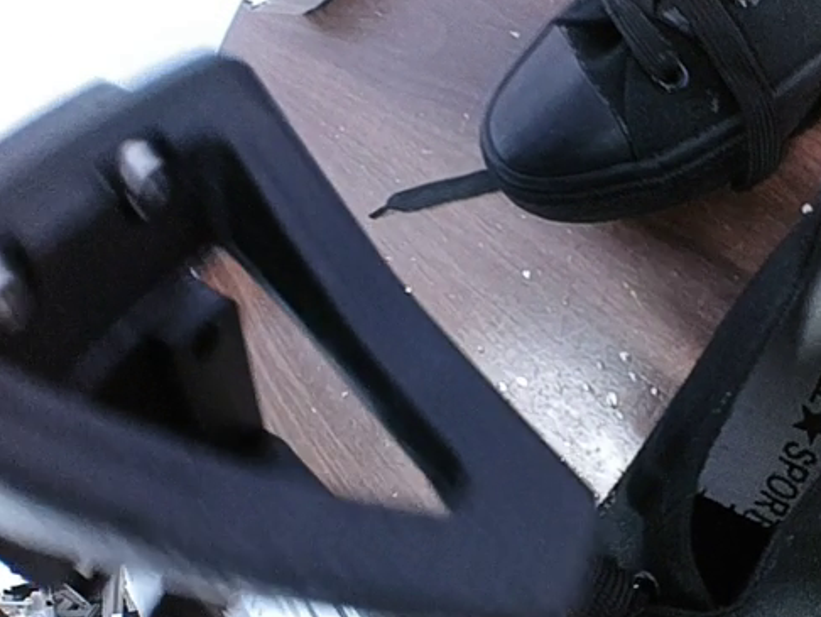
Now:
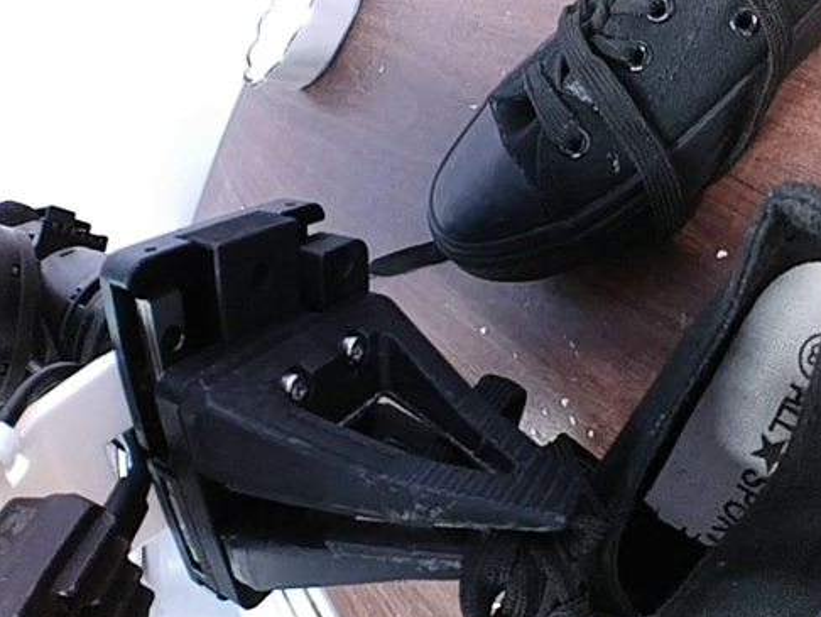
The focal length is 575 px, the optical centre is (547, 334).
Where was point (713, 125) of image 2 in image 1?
[816, 73]
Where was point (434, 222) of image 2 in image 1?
[492, 151]
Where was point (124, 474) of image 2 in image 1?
hidden
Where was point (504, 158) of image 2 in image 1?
[584, 85]
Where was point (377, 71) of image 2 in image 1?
out of view
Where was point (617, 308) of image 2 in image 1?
[688, 257]
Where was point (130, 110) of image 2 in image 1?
[115, 37]
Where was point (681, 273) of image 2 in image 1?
[762, 224]
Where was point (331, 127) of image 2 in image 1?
[341, 53]
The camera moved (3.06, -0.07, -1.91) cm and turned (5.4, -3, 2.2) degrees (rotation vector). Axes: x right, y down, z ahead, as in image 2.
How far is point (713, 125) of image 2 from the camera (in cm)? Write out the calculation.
Same point in image 1: (816, 73)
Lens distortion: too large to triangulate
Estimated depth: about 15.9 cm
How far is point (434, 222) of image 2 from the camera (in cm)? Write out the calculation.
Same point in image 1: (492, 151)
Lens distortion: small
With the camera's turn undone = (492, 151) rotated by (-5.4, 3, -2.2) degrees = (517, 211)
Parallax in x = 517 - 434 = 83 px
Pixels from centre = 517 - 547 = -30 px
Depth = (focal length * move right - pixels from centre * move ahead) / parallax = (575 * 3.06 - (-30) * (-1.91)) / 83 = (1759.5 - 57.3) / 83 = 1702.2 / 83 = 20.5 cm
